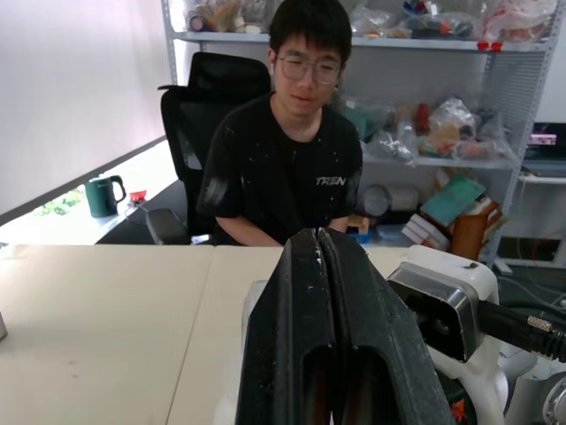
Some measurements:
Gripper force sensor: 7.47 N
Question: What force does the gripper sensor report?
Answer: The gripper force sensor reports 7.47 N.

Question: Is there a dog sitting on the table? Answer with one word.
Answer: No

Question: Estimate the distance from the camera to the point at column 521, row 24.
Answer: 51.2 inches

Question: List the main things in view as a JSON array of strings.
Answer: ["man", "glasses", "black T-shirt", "office chair", "mug", "table", "shelving unit", "plastic bags", "gripper"]

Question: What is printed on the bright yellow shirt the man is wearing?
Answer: The man's shirt is black rather than yellow, and it has white lettering on the chest.

